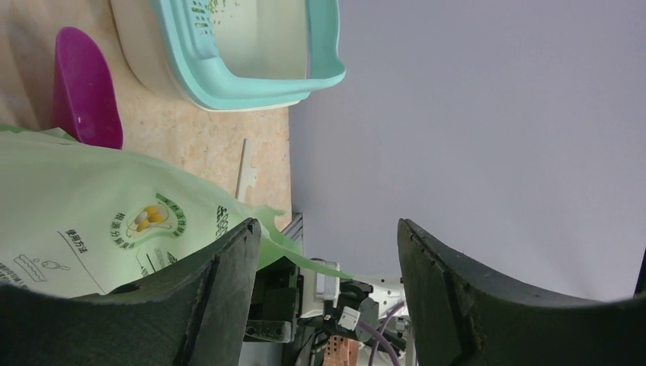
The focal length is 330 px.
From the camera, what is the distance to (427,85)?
0.87 meters

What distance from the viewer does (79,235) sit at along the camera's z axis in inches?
7.02

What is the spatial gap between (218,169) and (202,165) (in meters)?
0.05

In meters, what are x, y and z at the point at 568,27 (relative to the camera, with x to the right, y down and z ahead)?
(0.559, -0.361, 0.757)

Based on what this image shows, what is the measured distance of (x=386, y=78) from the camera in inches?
35.35

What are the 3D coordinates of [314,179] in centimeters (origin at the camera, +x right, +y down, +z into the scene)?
(-4.4, -1.1, 102.7)

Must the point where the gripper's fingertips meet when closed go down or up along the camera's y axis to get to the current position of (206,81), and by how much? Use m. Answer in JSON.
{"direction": "up", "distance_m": 0.134}

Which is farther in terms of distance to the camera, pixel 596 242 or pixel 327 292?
pixel 596 242

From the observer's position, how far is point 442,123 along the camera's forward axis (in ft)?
2.91

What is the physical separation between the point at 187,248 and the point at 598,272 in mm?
1054

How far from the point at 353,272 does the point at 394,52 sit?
2.207ft

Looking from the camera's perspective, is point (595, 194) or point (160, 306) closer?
point (160, 306)

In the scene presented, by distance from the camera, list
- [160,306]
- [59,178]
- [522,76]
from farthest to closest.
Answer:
[522,76], [59,178], [160,306]

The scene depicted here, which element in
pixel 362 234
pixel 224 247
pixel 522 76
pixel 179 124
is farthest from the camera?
pixel 362 234

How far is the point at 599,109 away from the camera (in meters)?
0.77

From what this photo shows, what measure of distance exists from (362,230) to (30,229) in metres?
0.91

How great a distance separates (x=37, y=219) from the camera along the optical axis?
0.552ft

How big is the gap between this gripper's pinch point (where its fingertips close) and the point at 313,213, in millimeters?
915

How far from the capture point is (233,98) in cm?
43.4

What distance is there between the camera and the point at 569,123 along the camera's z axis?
799 millimetres

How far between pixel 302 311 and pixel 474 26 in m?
0.79

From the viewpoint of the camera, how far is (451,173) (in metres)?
0.91

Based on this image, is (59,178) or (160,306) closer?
(160,306)

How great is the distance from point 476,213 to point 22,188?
0.94m

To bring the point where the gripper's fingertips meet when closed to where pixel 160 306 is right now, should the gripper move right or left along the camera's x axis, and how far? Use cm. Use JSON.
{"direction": "left", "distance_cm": 3.1}

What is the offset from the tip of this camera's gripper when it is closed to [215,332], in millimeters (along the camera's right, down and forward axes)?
(-31, 22, -59)

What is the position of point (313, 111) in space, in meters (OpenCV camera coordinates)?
(-0.044, -0.210, 0.971)
